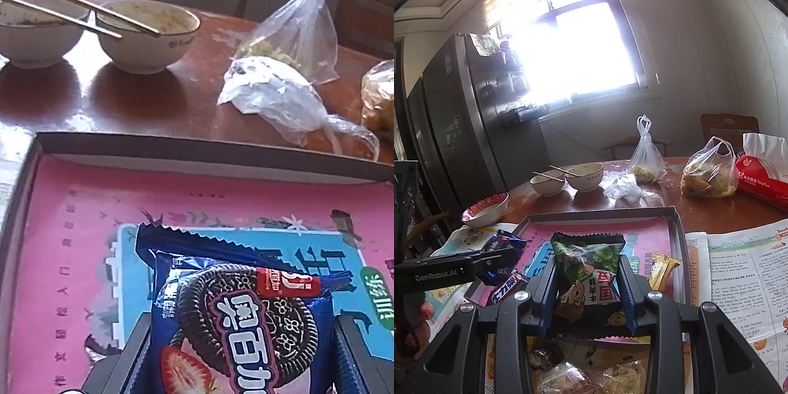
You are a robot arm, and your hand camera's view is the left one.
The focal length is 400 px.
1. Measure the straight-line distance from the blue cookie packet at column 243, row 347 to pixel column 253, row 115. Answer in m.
around 0.332 meters
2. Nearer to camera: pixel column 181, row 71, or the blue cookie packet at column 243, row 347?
the blue cookie packet at column 243, row 347
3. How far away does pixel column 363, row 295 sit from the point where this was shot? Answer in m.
around 0.243 meters
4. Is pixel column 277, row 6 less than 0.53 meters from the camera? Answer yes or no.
no
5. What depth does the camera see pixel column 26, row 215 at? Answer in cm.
around 22.5 centimeters
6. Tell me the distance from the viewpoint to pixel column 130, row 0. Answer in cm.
around 44.0 centimeters
